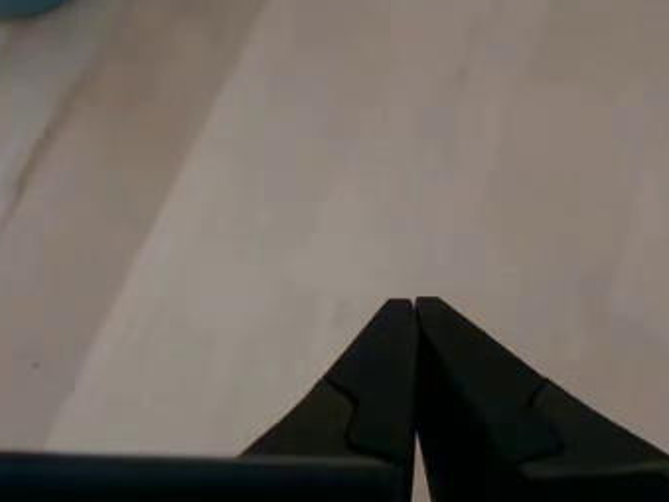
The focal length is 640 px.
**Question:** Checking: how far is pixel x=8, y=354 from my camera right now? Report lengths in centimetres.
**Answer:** ~20.0 centimetres

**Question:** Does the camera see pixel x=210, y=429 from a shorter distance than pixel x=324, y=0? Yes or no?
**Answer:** yes

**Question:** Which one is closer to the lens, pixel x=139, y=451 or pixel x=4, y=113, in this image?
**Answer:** pixel x=139, y=451

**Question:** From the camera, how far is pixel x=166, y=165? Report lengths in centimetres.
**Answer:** ~21.3 centimetres

